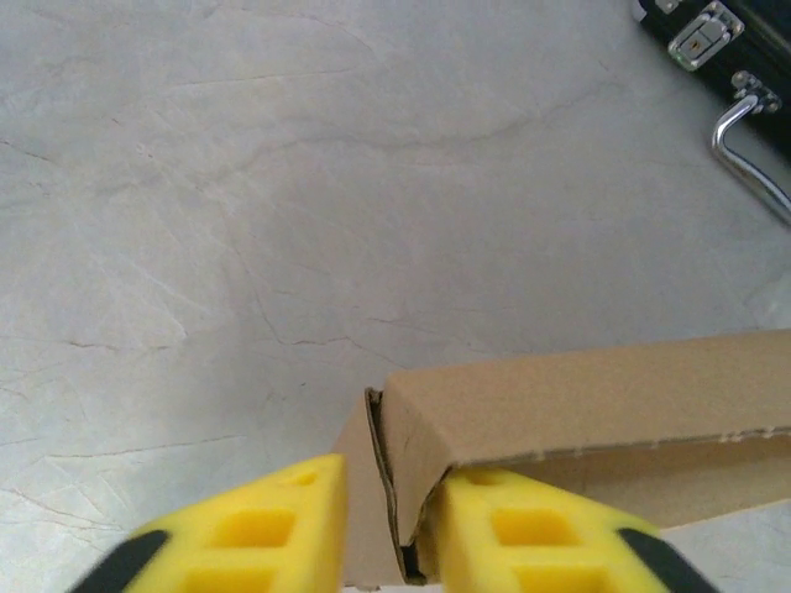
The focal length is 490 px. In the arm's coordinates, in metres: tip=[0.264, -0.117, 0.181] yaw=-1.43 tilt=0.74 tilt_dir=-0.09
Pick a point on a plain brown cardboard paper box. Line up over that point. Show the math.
Plain brown cardboard paper box: at (671, 433)
Spot straight below the gripper: (392, 481)
Gap right in the picture ≈ 0.053 m
Gap up in the picture ≈ 0.009 m
Picture right, in the arm's axes = (cos(yaw), sin(yaw)) = (cos(-1.43), sin(-1.43)) = (0.140, -0.990)
Picture up, in the arm's axes = (-sin(yaw), cos(yaw)) = (0.990, 0.140)
Move = gap right · picture right + gap up · picture up = 0.053 · (0.140, -0.990) + 0.009 · (0.990, 0.140) = (0.016, -0.051) m
Target = tip + move = (0.264, -0.117) + (0.016, -0.051) = (0.280, -0.168) m
Length of the move = √(0.016² + (-0.051)²) = 0.053 m
Already lined up (within 0.02 m)? 0.053 ≥ 0.02, so no
